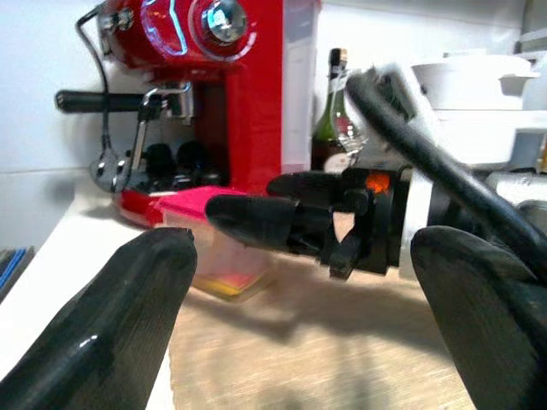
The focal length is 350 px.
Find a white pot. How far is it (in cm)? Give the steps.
Location: (467, 81)
Opposite edges: (475, 55), (475, 109)
Span in pixels = 109 - 55 = 54 px
Physical span ≈ 8.1 cm
Depth = focal length × physical span / span in pixels = 350 × 8.1 / 54 = 52.5 cm
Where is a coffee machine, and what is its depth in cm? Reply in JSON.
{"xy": [226, 64], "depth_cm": 39.3}
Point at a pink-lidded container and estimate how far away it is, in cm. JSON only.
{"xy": [232, 271], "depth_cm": 26.3}
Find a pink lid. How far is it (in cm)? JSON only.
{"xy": [189, 202], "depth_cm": 27.8}
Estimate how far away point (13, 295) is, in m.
0.27
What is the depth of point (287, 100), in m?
0.44
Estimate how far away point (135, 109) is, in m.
0.45
